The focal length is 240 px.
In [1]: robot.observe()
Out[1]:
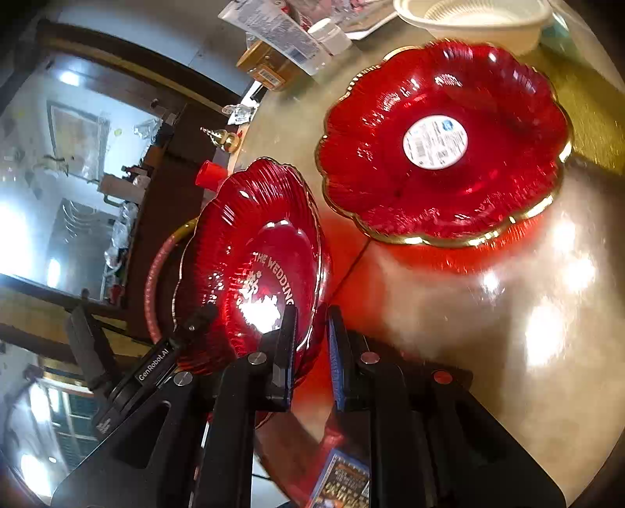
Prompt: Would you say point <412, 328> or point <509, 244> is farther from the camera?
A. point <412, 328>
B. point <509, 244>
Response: A

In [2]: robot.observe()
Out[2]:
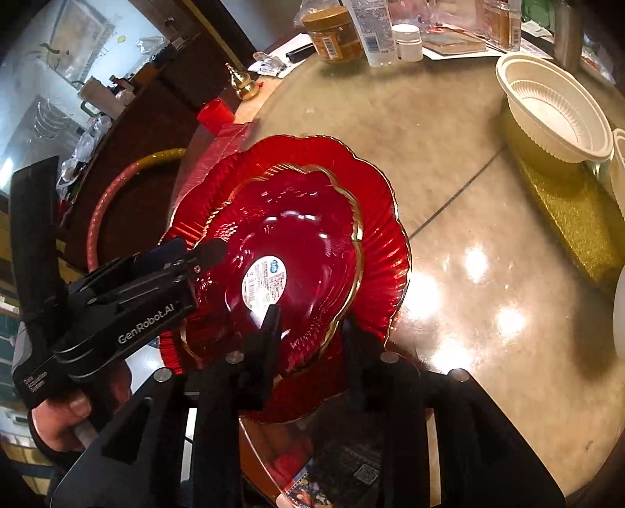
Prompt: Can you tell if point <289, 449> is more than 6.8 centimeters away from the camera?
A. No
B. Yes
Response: B

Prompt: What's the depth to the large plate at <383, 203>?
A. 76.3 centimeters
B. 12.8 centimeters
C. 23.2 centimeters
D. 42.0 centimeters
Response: B

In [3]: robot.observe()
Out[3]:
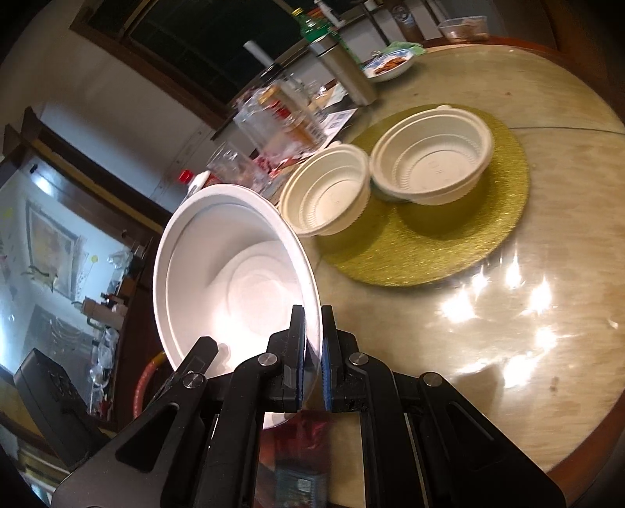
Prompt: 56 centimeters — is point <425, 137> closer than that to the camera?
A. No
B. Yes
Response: B

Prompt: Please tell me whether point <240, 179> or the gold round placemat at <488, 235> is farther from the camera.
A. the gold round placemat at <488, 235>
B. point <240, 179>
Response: B

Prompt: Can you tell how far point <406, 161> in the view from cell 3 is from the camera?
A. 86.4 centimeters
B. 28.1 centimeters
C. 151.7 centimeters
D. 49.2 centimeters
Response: B

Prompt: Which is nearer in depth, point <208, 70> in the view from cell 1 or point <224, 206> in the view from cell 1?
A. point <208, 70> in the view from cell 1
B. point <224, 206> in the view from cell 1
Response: B

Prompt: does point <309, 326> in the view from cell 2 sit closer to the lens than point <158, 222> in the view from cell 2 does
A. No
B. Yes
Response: B

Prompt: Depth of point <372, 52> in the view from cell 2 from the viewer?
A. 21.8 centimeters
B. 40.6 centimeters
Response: A

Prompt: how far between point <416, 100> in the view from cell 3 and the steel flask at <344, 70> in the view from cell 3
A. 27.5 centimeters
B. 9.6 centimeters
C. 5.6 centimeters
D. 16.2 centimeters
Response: D

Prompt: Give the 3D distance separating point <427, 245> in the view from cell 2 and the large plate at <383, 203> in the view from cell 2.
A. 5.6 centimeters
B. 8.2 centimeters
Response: B

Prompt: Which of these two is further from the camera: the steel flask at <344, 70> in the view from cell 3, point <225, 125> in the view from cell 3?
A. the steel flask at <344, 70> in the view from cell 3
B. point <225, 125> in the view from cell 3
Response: B

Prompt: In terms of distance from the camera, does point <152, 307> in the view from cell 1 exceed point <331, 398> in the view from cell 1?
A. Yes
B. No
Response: A

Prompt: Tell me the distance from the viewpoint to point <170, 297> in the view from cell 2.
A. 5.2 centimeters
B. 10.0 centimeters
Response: B

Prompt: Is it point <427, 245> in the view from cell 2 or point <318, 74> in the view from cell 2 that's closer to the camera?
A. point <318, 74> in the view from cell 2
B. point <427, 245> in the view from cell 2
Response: B

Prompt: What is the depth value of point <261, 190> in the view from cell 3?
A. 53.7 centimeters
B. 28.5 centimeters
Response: A

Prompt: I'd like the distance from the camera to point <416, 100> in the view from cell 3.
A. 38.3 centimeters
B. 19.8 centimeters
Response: A

